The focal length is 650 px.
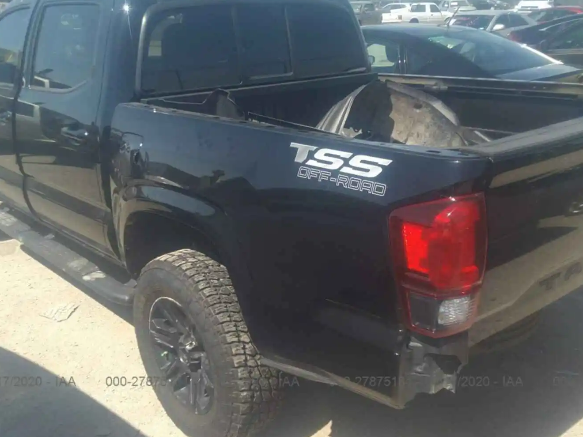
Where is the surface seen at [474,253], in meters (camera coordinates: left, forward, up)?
(-0.57, 1.99, -0.11)

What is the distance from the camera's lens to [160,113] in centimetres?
289

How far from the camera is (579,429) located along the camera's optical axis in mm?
2957

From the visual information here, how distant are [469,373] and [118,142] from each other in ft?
7.10

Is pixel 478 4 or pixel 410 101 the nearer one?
pixel 410 101

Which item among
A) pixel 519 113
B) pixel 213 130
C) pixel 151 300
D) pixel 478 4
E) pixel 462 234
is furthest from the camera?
pixel 478 4

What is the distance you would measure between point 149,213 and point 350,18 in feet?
6.36

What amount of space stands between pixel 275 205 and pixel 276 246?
0.15m

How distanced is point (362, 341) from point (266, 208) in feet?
1.94

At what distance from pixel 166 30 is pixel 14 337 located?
2158 millimetres

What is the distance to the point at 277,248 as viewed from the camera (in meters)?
2.37

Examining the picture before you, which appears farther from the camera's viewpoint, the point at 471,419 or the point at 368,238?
the point at 471,419

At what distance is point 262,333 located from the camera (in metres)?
2.52

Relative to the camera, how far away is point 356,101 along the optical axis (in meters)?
3.44

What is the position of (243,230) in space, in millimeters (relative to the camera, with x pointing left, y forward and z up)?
(184, 2489, -46)

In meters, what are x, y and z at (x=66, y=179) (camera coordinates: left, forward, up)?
(1.27, 3.70, 0.22)

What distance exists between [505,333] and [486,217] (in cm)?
86

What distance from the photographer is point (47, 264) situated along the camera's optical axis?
16.8 feet

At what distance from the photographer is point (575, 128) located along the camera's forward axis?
235 centimetres

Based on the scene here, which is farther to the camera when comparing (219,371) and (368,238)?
(219,371)

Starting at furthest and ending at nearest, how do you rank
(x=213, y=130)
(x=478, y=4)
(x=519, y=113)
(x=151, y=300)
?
(x=478, y=4)
(x=519, y=113)
(x=151, y=300)
(x=213, y=130)

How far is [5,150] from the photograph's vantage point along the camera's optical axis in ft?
14.2

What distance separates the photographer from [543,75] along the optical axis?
634cm
